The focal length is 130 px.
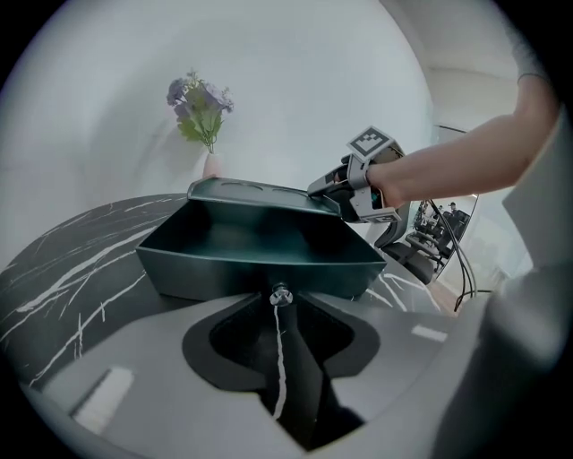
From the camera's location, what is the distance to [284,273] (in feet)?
0.40

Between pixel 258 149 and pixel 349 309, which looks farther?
pixel 258 149

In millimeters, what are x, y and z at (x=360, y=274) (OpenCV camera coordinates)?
(89, 55, 142)

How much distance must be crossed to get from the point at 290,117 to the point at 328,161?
0.26 meters

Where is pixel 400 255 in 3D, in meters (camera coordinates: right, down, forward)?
(0.856, 0.204, 0.810)

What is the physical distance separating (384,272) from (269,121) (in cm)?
53.8

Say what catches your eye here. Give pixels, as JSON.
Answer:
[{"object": "small metal knob", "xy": [281, 294]}]

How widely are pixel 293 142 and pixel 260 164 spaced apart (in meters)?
0.15

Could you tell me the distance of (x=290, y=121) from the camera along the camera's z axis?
0.42 meters

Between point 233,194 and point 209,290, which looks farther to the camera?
point 233,194

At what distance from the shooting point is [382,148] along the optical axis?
6.41 inches

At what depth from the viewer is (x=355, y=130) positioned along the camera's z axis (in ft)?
1.80

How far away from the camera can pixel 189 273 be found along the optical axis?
0.11 m

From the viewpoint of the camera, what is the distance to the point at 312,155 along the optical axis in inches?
20.50

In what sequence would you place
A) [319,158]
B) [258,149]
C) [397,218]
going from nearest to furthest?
1. [397,218]
2. [258,149]
3. [319,158]

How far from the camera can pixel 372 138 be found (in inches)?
7.03

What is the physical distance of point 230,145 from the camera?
0.38 meters
